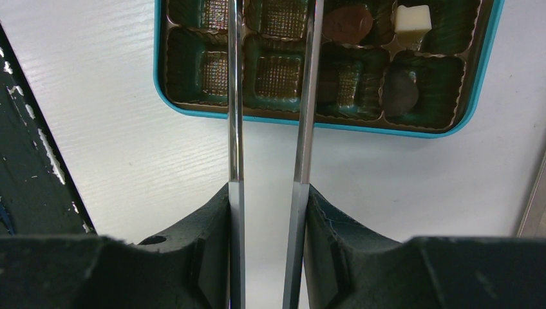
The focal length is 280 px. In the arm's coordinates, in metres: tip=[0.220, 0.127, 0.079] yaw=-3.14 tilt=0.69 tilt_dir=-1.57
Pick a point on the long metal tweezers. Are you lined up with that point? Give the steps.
Long metal tweezers: at (302, 189)
Spot straight below the gripper: (269, 158)
Offset right in the image ≈ 0.014 m
Offset up in the image ≈ 0.008 m (as if seen from straight overhead; perspective puts the point's pixel below the landing spot)
Image right, in the arm's axes = (cos(yaw), sin(yaw)) = (cos(-3.14), sin(-3.14)) = (-1.000, -0.002)
Image up, in the arm's axes = (-sin(yaw), cos(yaw)) = (0.002, -1.000)
Move = offset right × image right + offset up × image up = 0.014 × (-1.000, -0.002) + 0.008 × (0.002, -1.000) = (-0.014, -0.008) m
New position = tip + move = (0.220, 0.127) + (-0.014, -0.008) = (0.206, 0.119) m
Length of the move = √((-0.014)² + (-0.008)²) = 0.016 m
Lined up (within 0.02 m)? 0.016 < 0.02, so yes
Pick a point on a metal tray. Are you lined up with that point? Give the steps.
Metal tray: at (444, 61)
Spot straight below the gripper: (269, 158)
Offset right in the image ≈ 0.103 m
Offset up in the image ≈ 0.068 m
Image right, in the arm's axes = (cos(yaw), sin(yaw)) = (cos(-3.14), sin(-3.14)) = (-1.000, -0.002)
Image up, in the arm's axes = (-sin(yaw), cos(yaw)) = (0.002, -1.000)
Move = offset right × image right + offset up × image up = 0.103 × (-1.000, -0.002) + 0.068 × (0.002, -1.000) = (-0.103, -0.068) m
New position = tip + move = (0.220, 0.127) + (-0.103, -0.068) = (0.117, 0.059) m
Length of the move = √((-0.103)² + (-0.068)²) = 0.123 m
Lined up (within 0.02 m)? 0.123 ≥ 0.02, so no
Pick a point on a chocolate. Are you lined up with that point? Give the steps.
Chocolate: at (400, 93)
Spot straight below the gripper: (269, 158)
Offset right in the image ≈ 0.084 m
Offset up in the image ≈ 0.050 m
Image right, in the arm's axes = (cos(yaw), sin(yaw)) = (cos(-3.14), sin(-3.14)) = (-1.000, -0.002)
Image up, in the arm's axes = (-sin(yaw), cos(yaw)) = (0.002, -1.000)
Move = offset right × image right + offset up × image up = 0.084 × (-1.000, -0.002) + 0.050 × (0.002, -1.000) = (-0.084, -0.050) m
New position = tip + move = (0.220, 0.127) + (-0.084, -0.050) = (0.136, 0.077) m
Length of the move = √((-0.084)² + (-0.050)²) = 0.098 m
Lined up (within 0.02 m)? 0.098 ≥ 0.02, so no
